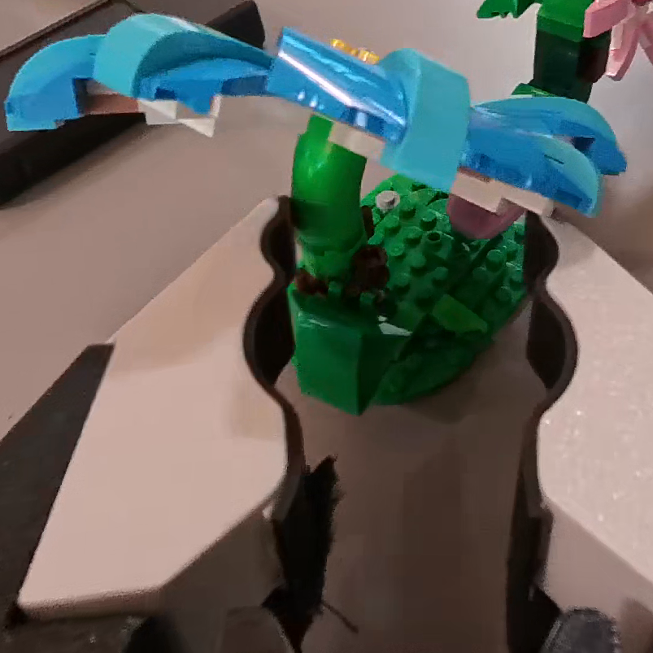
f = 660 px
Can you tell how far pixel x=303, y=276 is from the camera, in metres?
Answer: About 0.144 metres.
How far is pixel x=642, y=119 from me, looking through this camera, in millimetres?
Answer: Roughly 217 millimetres.
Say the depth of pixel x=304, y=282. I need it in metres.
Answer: 0.144 metres.
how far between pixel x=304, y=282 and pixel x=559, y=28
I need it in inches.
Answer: My estimate is 4.7 inches.
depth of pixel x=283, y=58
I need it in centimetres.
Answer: 9.1 centimetres or so.
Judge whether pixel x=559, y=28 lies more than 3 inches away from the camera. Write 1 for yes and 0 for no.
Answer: 1
